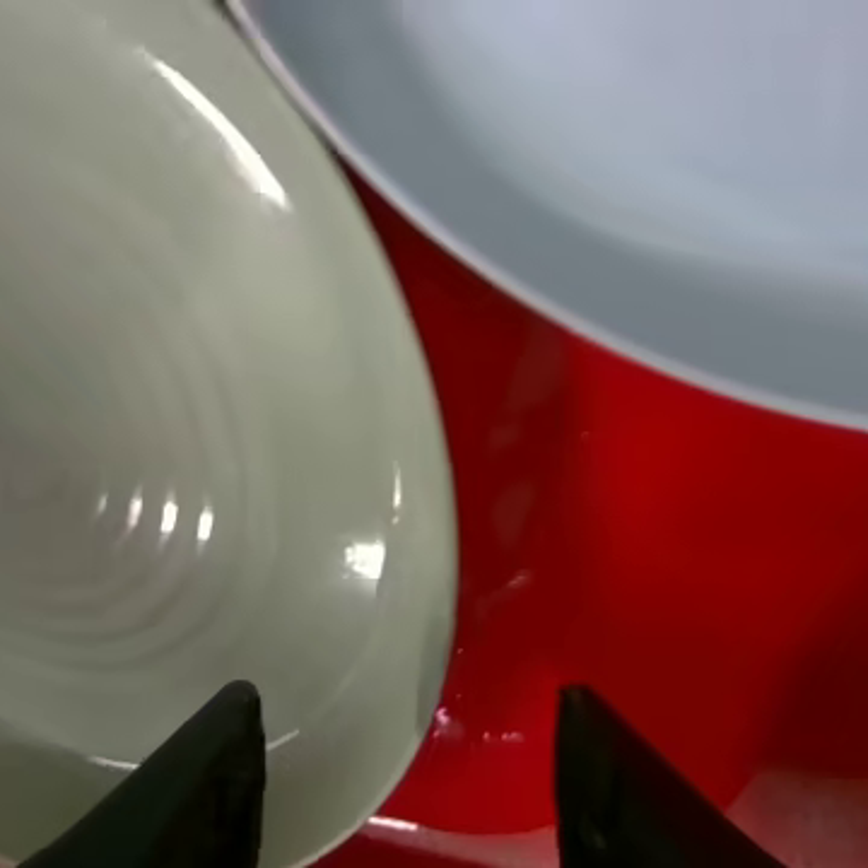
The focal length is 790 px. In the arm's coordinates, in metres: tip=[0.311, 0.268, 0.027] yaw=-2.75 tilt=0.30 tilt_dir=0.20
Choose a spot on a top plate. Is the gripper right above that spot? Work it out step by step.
Top plate: at (830, 196)
Going straight down, the gripper lands at: (448, 624)
Error right in the image ≈ 0.042 m
Error up in the image ≈ 0.060 m
Image right, in the arm's axes = (cos(yaw), sin(yaw)) = (cos(-2.75), sin(-2.75)) = (-0.924, -0.382)
Image up, in the arm's axes = (-sin(yaw), cos(yaw)) = (0.382, -0.924)
Move = error right * image right + error up * image up = 0.042 * (-0.924, -0.382) + 0.060 * (0.382, -0.924) = (-0.016, -0.071) m
Goal = tip + move = (0.311, 0.268) + (-0.016, -0.071) = (0.295, 0.197) m
Length of the move = sqrt((-0.016)^2 + (-0.071)^2) = 0.073 m
Lined up (within 0.02 m)? 0.073 >= 0.02, so no
